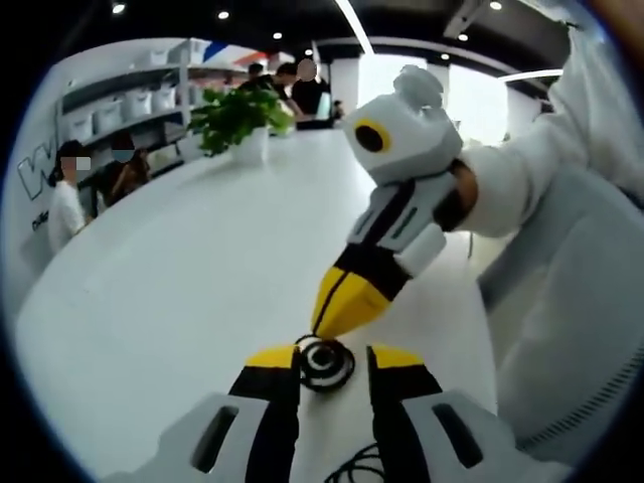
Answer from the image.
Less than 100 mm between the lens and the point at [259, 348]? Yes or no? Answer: No
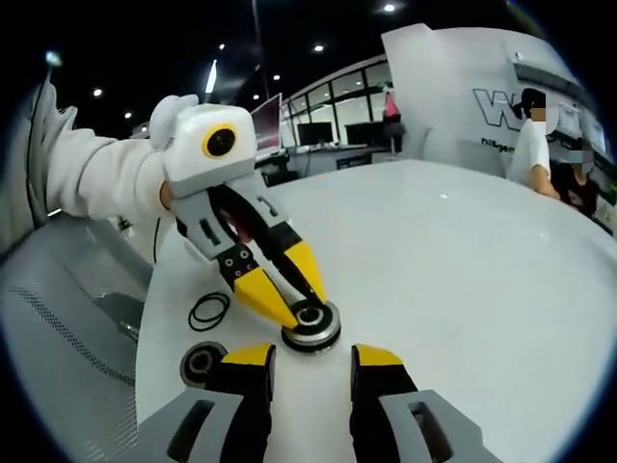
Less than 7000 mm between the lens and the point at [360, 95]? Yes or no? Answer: Yes
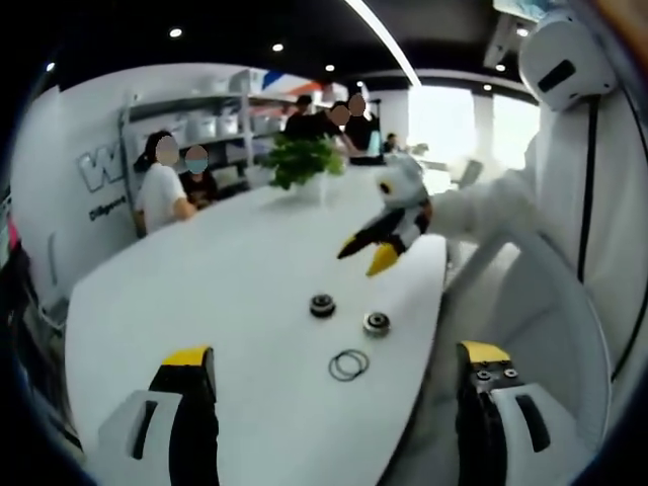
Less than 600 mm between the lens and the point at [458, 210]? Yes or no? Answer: Yes
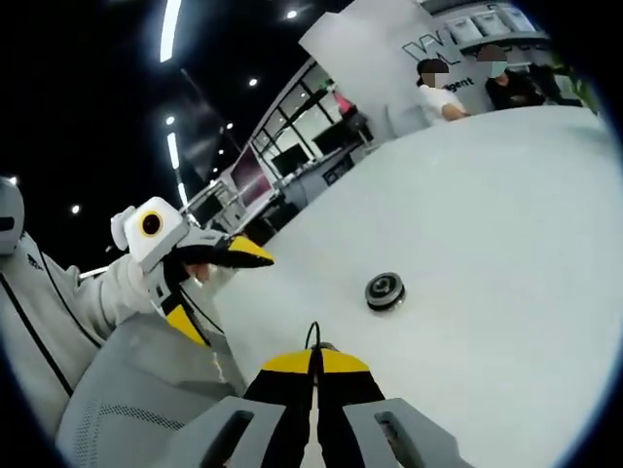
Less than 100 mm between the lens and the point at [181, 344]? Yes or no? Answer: No
